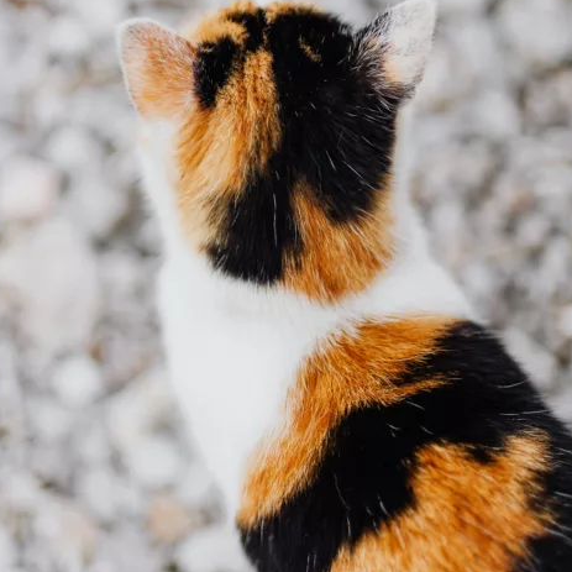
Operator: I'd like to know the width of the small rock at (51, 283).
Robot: About 0.055 m across.
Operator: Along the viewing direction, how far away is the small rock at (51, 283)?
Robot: Somewhere near 0.524 m.
